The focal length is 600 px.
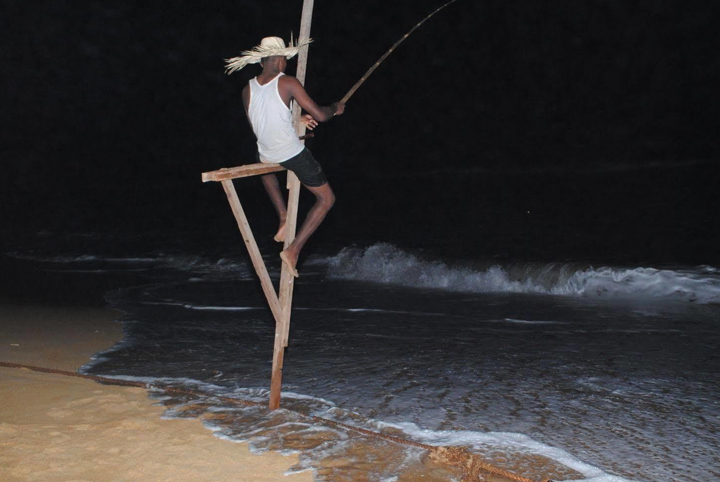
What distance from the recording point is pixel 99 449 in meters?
3.43

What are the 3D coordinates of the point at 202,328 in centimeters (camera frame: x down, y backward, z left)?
(102, -705, 183)

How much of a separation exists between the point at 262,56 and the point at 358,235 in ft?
52.2

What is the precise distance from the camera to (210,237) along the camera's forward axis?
68.4 feet

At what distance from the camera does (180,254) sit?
16.5 meters

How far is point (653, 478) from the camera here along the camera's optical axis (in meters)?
3.05

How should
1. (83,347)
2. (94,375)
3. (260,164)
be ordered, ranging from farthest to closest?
(83,347)
(94,375)
(260,164)

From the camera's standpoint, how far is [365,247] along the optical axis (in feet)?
46.5

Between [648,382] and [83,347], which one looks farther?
[83,347]

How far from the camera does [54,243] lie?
838 inches

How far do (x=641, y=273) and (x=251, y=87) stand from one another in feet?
24.8

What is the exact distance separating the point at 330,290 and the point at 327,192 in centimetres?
607

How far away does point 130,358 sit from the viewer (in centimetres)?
570

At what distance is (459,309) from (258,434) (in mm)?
4951

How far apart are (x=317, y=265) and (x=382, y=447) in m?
10.2

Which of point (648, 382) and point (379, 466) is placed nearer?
point (379, 466)

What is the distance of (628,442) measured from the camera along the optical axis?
353 cm

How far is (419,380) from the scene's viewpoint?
4913 mm

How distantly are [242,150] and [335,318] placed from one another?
111 feet

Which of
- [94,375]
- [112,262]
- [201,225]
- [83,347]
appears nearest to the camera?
[94,375]

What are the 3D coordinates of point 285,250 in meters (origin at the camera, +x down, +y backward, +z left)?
(0.06, -4.22, 0.52)

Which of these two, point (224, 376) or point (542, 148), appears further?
point (542, 148)

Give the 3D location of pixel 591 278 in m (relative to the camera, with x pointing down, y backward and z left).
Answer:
(0.60, -9.48, -3.69)
